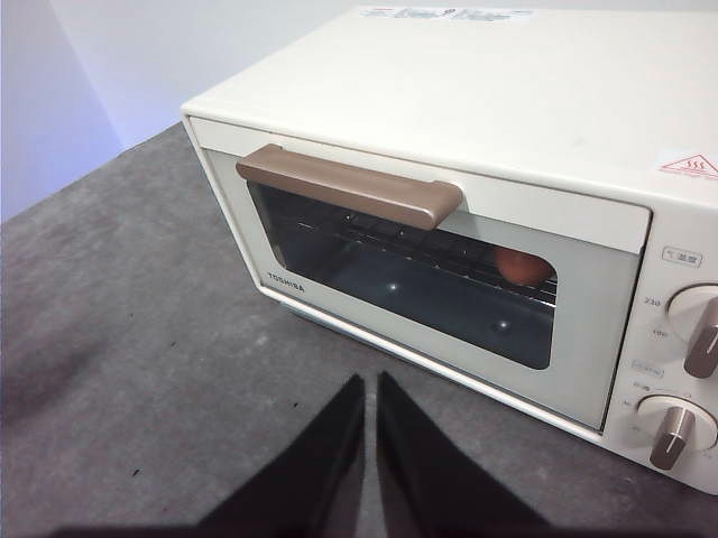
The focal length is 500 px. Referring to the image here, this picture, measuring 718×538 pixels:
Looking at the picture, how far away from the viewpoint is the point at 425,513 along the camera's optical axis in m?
0.068

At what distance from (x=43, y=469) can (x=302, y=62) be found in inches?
14.08

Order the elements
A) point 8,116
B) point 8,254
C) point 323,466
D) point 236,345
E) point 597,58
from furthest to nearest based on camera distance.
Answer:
point 8,116 → point 8,254 → point 236,345 → point 597,58 → point 323,466

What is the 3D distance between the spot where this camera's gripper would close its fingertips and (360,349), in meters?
0.299

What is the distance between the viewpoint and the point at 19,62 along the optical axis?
1.116 metres

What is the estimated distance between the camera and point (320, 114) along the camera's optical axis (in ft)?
0.954

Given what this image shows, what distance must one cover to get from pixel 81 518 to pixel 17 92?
3.723 feet

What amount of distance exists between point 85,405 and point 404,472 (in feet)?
1.390

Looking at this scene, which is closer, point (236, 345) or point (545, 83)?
point (545, 83)

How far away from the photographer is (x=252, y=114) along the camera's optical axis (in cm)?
30.7

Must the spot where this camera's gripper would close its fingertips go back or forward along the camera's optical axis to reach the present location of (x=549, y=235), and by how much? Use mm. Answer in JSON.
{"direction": "forward", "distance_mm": 104}

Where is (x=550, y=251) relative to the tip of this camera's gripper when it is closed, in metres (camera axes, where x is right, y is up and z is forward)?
(0.083, 0.037, 0.109)

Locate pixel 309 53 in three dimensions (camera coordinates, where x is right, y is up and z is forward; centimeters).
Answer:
(-4.3, 15.8, 37.4)

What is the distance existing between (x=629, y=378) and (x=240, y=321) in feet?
1.078

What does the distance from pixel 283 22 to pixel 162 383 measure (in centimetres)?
64.0

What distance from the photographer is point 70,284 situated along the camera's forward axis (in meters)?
0.556

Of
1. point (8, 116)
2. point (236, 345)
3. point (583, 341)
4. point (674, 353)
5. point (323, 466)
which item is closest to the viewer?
point (323, 466)

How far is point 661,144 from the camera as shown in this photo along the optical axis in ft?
0.693

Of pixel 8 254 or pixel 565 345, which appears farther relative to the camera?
pixel 8 254

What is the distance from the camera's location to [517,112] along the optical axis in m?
0.253

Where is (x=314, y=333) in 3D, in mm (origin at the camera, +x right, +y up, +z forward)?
(-46, -58, 441)

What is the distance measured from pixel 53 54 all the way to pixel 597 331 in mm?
1348

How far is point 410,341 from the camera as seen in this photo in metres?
0.359

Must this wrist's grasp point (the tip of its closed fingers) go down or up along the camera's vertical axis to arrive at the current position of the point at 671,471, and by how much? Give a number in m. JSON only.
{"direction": "down", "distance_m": 0.080}

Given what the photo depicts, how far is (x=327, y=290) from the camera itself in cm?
38.9

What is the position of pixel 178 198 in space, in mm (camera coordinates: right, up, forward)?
(-246, 89, 660)

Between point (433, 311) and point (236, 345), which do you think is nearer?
point (433, 311)
